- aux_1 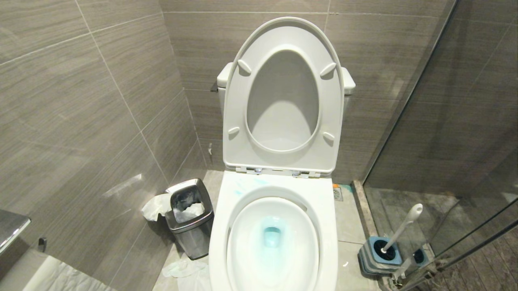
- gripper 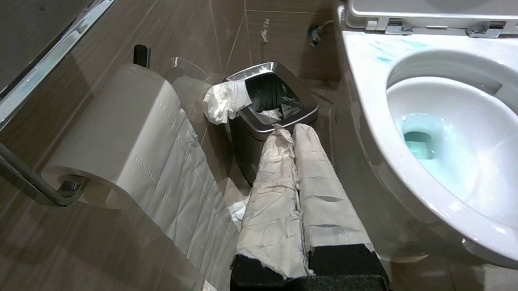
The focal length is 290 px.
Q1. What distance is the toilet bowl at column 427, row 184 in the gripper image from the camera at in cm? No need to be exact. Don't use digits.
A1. Thirty-nine centimetres

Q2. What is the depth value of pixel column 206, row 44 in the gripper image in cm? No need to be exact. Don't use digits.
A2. Sixty-two centimetres

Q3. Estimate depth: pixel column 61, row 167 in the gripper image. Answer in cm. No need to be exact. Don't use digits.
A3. Eighteen centimetres

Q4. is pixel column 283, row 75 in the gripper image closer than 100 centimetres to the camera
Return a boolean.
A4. True

